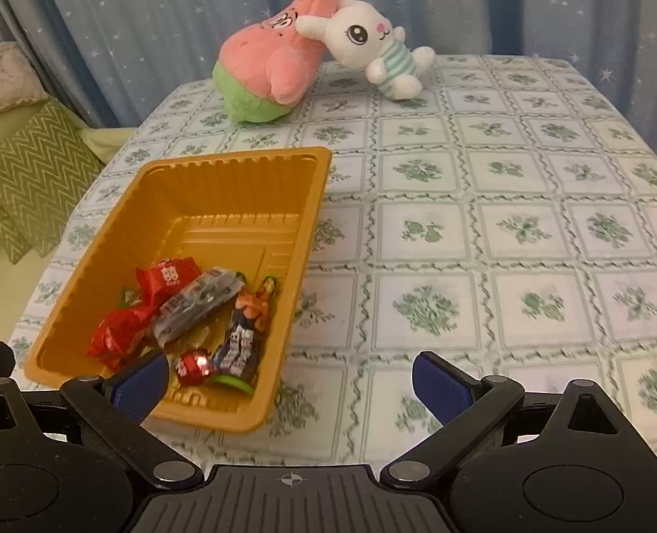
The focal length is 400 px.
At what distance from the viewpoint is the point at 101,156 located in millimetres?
1114

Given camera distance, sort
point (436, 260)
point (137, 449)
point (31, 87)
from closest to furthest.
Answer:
point (137, 449) < point (436, 260) < point (31, 87)

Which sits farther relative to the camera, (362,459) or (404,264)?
(404,264)

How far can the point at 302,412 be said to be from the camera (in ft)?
0.890

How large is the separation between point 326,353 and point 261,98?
1.151ft

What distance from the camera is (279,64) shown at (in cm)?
45.1

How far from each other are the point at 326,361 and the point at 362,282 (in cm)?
7.8

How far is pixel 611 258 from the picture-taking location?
309 millimetres

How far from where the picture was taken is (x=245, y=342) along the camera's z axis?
0.292 meters

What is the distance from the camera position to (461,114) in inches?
19.20

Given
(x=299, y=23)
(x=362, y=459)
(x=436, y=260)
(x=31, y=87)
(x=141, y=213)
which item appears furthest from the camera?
(x=31, y=87)

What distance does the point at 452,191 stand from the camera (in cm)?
39.0

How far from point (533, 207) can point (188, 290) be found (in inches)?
13.15

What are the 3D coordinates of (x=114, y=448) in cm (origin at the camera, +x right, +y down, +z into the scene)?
(-3.7, 3.3, 5.9)

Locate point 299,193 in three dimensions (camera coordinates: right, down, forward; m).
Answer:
(-0.028, -0.072, 0.390)

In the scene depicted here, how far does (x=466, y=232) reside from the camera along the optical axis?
356mm

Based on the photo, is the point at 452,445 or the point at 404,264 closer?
the point at 452,445

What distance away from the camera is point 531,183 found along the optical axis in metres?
0.382

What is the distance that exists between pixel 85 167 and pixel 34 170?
17.6cm

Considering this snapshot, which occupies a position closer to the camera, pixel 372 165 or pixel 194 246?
pixel 194 246

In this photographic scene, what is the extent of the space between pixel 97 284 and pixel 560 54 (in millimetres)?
859

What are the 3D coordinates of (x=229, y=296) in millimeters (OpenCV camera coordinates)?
(-80, 24, 320)

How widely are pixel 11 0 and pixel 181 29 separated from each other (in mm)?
734
